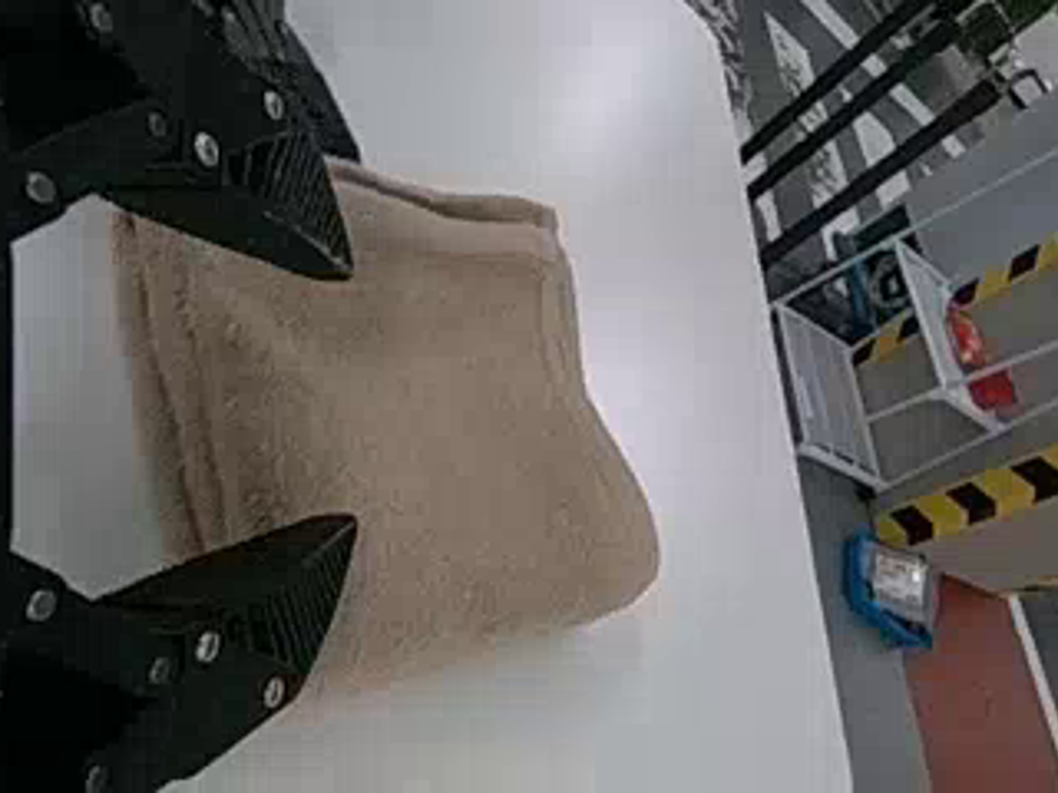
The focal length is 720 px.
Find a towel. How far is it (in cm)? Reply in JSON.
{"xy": [371, 398], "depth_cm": 25.7}
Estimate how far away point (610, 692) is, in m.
0.318
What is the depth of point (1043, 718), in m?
2.434
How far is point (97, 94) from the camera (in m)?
0.131
